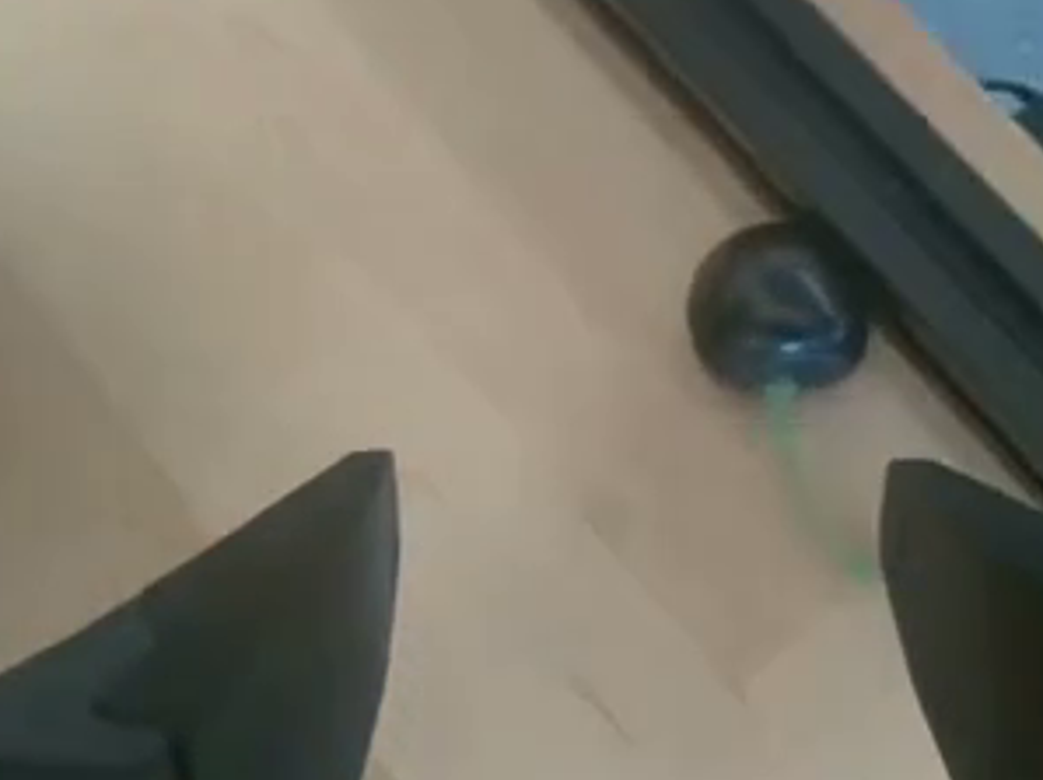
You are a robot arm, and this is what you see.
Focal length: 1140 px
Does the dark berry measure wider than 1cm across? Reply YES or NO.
YES
